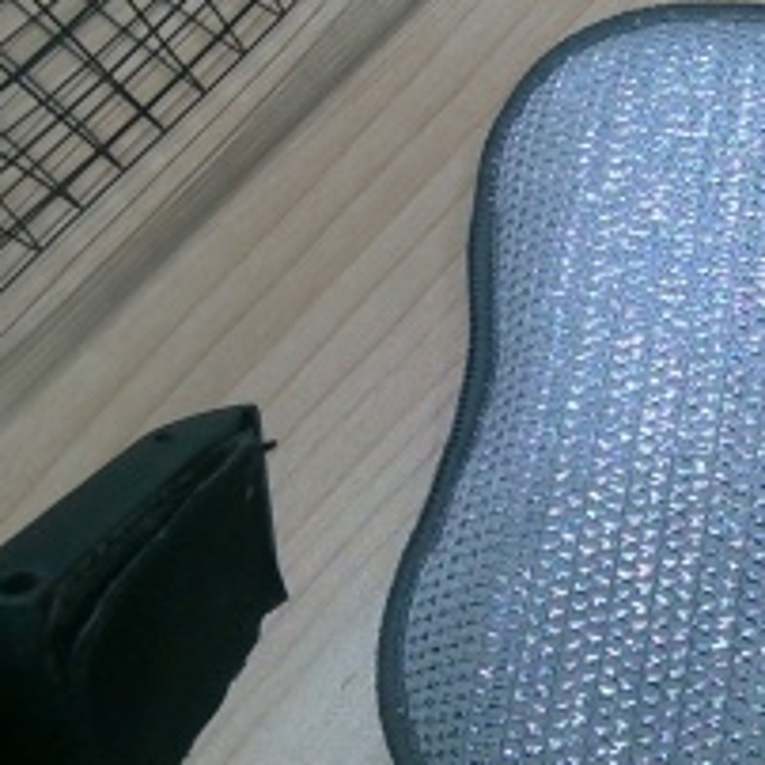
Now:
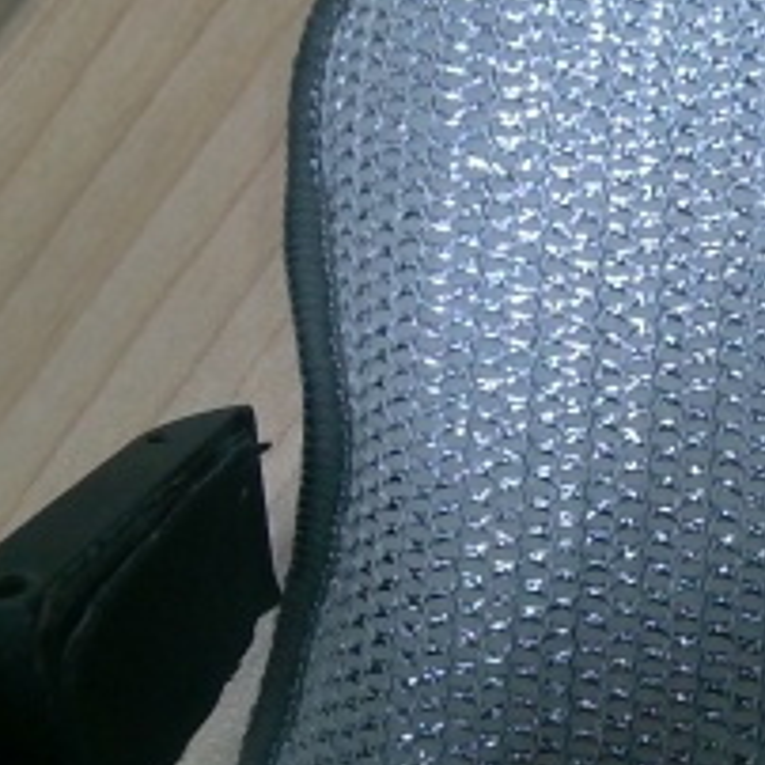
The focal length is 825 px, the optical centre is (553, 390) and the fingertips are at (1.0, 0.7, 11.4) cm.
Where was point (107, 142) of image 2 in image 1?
[358, 187]
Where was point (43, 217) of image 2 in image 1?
[311, 230]
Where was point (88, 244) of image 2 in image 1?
[336, 247]
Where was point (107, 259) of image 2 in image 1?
[347, 257]
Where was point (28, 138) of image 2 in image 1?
[309, 183]
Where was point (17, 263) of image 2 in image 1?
[289, 257]
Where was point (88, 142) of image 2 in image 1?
[346, 186]
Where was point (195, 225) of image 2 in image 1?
[406, 239]
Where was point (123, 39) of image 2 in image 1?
[376, 129]
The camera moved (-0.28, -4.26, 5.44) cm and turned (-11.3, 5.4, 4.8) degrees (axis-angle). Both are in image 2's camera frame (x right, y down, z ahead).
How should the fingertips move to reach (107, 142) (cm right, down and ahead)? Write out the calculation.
Same point in image 1: (358, 187)
Lens distortion: small
Without the rotation = (358, 187) rotated by (11.3, -5.4, -4.8) degrees = (231, 17)
Shift in y = 17 - 142 = -125 px
Pixels from centre = 17 - 390 = -373 px
Depth = (focal length * move down - pixels from centre * move ahead) / shift = (825 * (-4.26) - (-373) * 5.44) / (-125) = (-3514.5 - (-2029.12)) / (-125) = -1485.38 / (-125) = 11.9 cm
Right of the camera = (x - centre x) * depth / focal length = (107 - 553) * 11.9 / 825 = -6.4 cm
Down from the camera = (y - centre y) * depth / focal length = (142 - 390) * 11.9 / 825 = -3.6 cm
From the fingertips = (right, down, depth) - fingertips = (-6.4, -3.6, 11.9) - (1.0, 0.7, 11.4) = (-7.4, -4.3, 0.5) cm
If I closed now, would that point be between the fingertips? no
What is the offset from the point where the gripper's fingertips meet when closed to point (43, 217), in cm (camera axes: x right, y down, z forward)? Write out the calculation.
Same point in image 1: (311, 230)
Lens distortion: small
Without the rotation = (311, 230) rotated by (11.3, -5.4, -4.8) degrees = (185, 70)
Shift in y = 70 - 217 = -147 px
Pixels from centre = 70 - 390 = -320 px
Depth = (focal length * move down - pixels from centre * move ahead) / shift = (825 * (-4.26) - (-320) * 5.44) / (-147) = (-3514.5 - (-1740.8)) / (-147) = -1773.7 / (-147) = 12.1 cm
Right of the camera = (x - centre x) * depth / focal length = (43 - 553) * 12.1 / 825 = -7.5 cm
Down from the camera = (y - centre y) * depth / focal length = (217 - 390) * 12.1 / 825 = -2.5 cm
From the fingertips = (right, down, depth) - fingertips = (-7.5, -2.5, 12.1) - (1.0, 0.7, 11.4) = (-8.5, -3.2, 0.7) cm
If I closed now, would that point be between the fingertips? no
